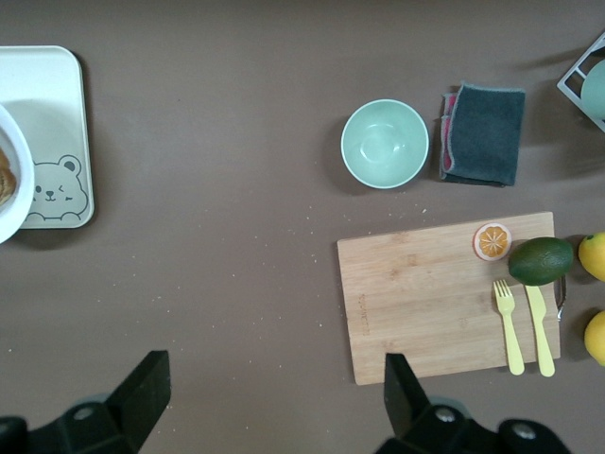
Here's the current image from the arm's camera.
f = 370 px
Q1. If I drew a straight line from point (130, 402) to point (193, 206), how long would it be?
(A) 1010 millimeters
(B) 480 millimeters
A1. B

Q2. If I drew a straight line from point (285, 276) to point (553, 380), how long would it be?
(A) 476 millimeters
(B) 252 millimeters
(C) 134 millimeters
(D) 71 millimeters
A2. A

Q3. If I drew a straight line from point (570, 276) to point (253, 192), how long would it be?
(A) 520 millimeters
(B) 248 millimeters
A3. A

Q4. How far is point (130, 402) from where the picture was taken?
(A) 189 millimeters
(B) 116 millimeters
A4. B

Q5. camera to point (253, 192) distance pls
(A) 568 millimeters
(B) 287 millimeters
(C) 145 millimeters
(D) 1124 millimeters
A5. A

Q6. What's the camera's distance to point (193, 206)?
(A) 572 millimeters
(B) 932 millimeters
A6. A

